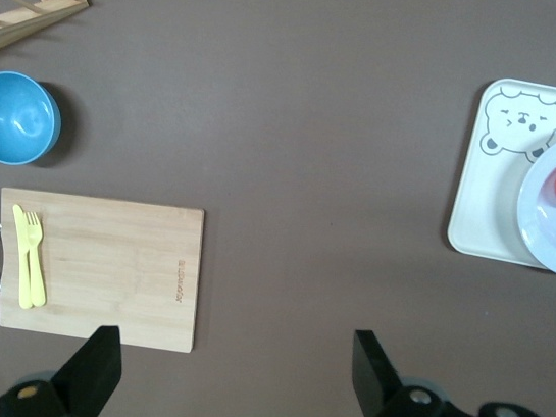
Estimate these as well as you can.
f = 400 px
Say the depth of the plate located at (548, 230). Give it in centimeters. No need to be exact.
The scene depth at the plate located at (548, 230) is 62 centimeters.

Measure the spot at pixel (513, 268) to the tray located at (490, 214), straight line. Give it in centimeters. No need to be exact.
The estimated distance from the tray located at (490, 214) to the spot at pixel (513, 268) is 10 centimeters.

How much is the distance from the spot at pixel (172, 132) to the spot at pixel (335, 375), in centimeters? No need to be exact.
The Euclidean distance from the spot at pixel (172, 132) to the spot at pixel (335, 375) measures 48 centimeters.

Check whether the distance from the camera to the tray located at (490, 214) is below 36 centimeters.
no

Tell me how far into the scene the spot at pixel (518, 269) sits, measured from the camera. Give it in centimeters. No need to be exact.
The camera sees the spot at pixel (518, 269) at a depth of 63 centimeters.

How far back from the lens is the spot at pixel (172, 132), in centimeters? No need to be exact.
The distance between the lens and the spot at pixel (172, 132) is 61 centimeters.

What's the spatial distance between the plate located at (548, 230) and the spot at pixel (234, 204), in centimeters? No need to be exact.
Straight-line distance, the plate located at (548, 230) to the spot at pixel (234, 204): 49 centimeters.

If I drew a straight line from the spot at pixel (518, 269) to the spot at pixel (247, 2), how long would it be, in centimeters? No need to be exact.
The spot at pixel (518, 269) and the spot at pixel (247, 2) are 59 centimeters apart.

